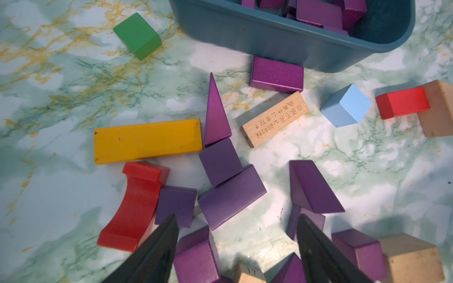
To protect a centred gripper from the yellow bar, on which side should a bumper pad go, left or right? Left.
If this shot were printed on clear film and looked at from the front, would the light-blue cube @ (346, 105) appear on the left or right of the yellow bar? Right.
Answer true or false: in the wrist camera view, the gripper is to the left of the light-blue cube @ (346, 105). True.
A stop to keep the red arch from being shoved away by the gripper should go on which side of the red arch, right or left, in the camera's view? Left.
